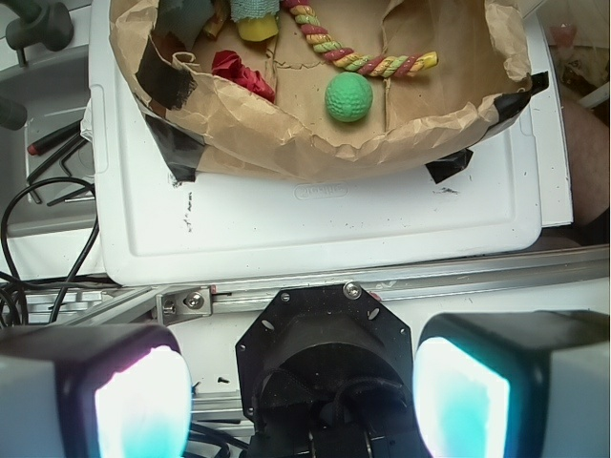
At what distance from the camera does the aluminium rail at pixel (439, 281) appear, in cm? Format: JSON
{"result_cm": 27.3}
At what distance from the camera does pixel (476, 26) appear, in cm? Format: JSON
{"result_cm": 23.7}
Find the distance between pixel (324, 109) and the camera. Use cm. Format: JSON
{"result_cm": 28.5}
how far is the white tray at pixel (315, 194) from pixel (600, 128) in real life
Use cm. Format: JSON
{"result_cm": 46.1}
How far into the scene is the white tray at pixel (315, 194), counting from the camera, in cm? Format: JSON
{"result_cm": 27.9}
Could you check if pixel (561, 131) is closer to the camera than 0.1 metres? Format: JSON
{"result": false}
